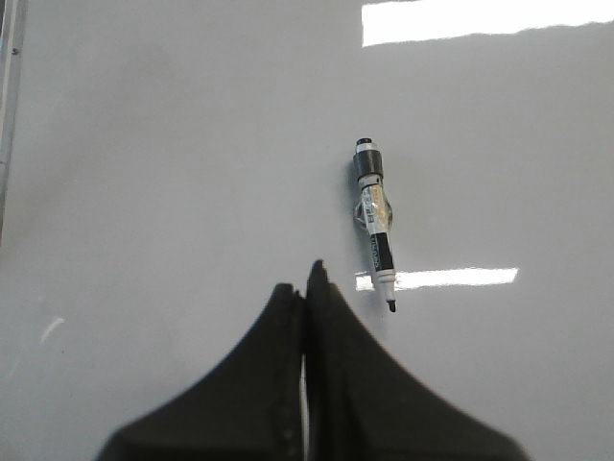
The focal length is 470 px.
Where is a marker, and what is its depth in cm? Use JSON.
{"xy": [374, 211], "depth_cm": 36.1}
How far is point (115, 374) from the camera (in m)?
0.363
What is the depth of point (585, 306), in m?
0.357
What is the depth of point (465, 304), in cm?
36.3
